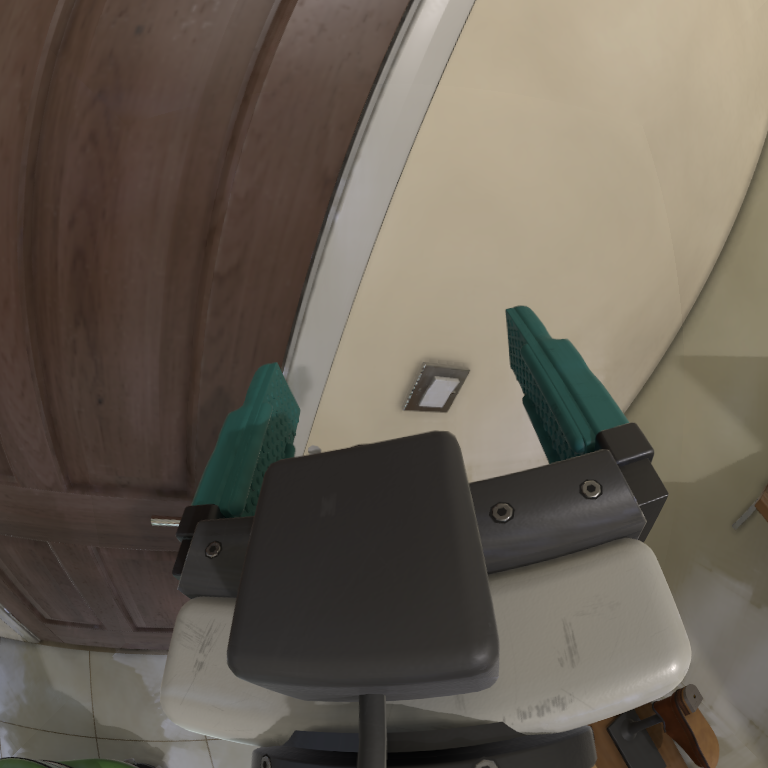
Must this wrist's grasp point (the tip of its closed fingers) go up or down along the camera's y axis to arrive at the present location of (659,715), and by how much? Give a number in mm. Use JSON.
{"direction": "down", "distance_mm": 770}

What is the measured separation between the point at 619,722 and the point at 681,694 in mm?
202

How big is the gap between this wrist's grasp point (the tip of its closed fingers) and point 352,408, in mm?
394

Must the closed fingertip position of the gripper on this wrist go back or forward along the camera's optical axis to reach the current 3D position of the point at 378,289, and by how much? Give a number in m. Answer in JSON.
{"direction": "forward", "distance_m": 0.284}

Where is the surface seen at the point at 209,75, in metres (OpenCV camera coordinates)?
(-0.163, -0.289, 0.249)

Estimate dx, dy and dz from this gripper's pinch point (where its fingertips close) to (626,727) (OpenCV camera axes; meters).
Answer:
(0.597, 0.861, 0.374)

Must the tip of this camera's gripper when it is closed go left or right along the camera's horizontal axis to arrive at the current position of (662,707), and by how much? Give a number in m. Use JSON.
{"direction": "right", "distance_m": 0.632}

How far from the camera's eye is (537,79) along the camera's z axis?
1.060ft

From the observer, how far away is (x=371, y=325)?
1.542 feet

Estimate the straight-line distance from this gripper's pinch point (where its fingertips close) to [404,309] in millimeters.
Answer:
326

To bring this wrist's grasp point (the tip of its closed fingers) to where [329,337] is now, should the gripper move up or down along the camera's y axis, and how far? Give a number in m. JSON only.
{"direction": "up", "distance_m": 0.048}

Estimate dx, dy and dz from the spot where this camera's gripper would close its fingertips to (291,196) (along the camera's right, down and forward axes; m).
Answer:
(-0.100, -0.184, 0.196)

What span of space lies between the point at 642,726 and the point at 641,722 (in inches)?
0.48

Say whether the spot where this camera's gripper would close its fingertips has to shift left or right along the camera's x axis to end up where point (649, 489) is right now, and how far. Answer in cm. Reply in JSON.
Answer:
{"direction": "right", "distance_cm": 5.3}

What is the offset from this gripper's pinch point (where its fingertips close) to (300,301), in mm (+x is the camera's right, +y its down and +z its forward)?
(-104, -89, 282)

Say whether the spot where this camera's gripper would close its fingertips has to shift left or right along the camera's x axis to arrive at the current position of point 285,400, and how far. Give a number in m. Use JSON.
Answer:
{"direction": "left", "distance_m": 0.046}

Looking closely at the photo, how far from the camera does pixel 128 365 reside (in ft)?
1.313

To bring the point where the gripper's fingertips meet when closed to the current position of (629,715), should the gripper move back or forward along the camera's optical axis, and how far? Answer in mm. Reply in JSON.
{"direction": "forward", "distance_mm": 412}

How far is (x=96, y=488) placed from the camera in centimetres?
49.5
